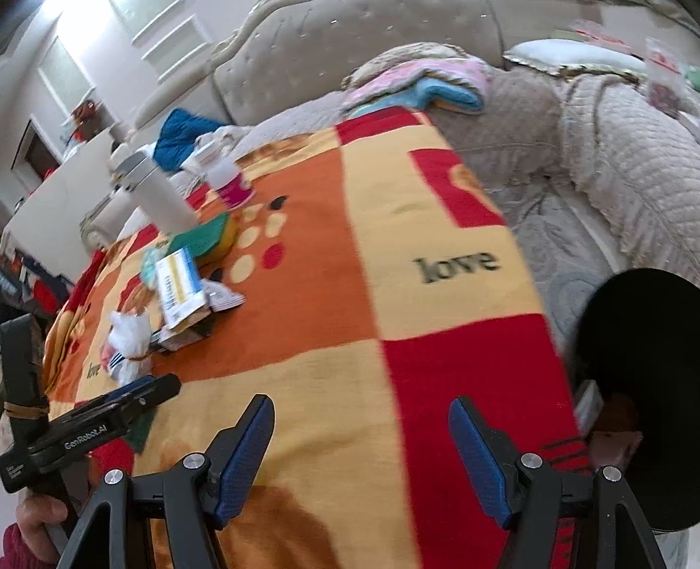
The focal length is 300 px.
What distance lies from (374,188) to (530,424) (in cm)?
25.1

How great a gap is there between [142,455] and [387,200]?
33.0 centimetres

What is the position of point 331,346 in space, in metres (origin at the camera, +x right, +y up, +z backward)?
(-0.012, -0.039, -0.190)

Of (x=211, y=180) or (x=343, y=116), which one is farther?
(x=343, y=116)

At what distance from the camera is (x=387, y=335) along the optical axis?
0.595 feet

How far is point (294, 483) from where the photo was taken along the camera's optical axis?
0.14 m

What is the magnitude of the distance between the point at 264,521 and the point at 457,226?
0.803 feet

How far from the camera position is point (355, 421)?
14.9cm

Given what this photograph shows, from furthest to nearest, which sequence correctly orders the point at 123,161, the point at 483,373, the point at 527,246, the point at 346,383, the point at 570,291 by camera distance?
1. the point at 527,246
2. the point at 570,291
3. the point at 123,161
4. the point at 346,383
5. the point at 483,373

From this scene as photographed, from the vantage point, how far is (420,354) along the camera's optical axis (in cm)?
16.6

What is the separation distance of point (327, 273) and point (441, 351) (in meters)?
0.11

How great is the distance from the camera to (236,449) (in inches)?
3.01

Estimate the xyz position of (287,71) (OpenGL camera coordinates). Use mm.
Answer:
(-312, 1082, -1208)

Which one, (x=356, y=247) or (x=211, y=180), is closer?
(x=356, y=247)

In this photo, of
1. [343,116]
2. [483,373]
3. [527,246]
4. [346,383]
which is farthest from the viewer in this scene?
[343,116]

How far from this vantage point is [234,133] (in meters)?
1.19

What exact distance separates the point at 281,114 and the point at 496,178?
963 mm

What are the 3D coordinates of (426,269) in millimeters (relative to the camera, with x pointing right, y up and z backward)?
(53, 11, -206)

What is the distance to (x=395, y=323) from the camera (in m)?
0.19

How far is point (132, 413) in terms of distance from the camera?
0.15 meters

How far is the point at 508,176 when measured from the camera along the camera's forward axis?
93.9cm

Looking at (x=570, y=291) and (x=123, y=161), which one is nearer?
(x=123, y=161)

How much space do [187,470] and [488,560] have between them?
0.13m
